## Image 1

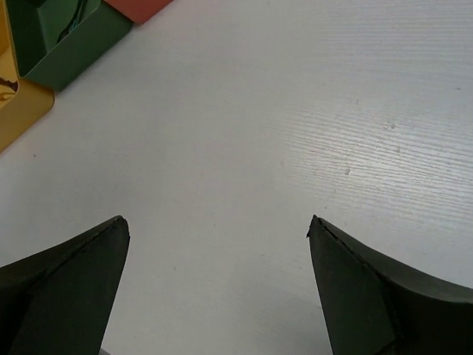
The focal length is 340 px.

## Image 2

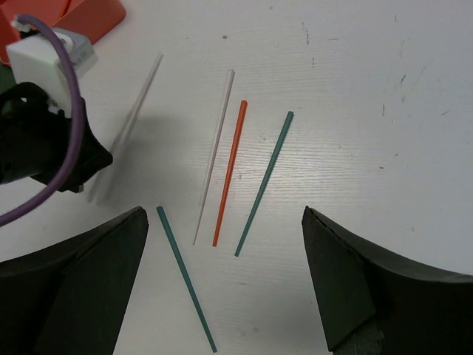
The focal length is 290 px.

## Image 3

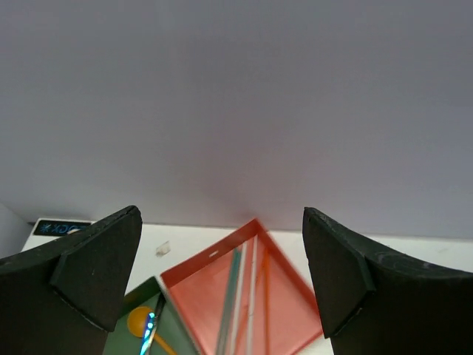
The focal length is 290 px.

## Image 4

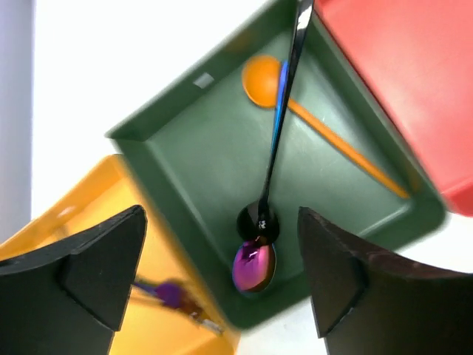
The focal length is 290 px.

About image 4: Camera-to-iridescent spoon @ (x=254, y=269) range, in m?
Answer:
roughly 0.255 m
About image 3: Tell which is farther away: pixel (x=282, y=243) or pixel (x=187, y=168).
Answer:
pixel (x=282, y=243)
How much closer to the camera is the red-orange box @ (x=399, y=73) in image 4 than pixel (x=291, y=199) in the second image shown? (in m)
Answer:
0.102 m
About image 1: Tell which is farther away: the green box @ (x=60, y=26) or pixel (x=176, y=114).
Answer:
the green box @ (x=60, y=26)
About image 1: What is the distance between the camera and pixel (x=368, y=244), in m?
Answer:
roughly 0.299 m
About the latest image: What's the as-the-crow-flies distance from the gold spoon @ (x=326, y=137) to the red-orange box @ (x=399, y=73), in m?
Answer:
roughly 0.080 m
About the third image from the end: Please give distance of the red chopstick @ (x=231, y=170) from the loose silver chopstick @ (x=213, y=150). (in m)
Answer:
roughly 0.036 m
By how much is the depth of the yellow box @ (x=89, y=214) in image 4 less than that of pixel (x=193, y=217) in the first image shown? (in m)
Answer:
0.065 m
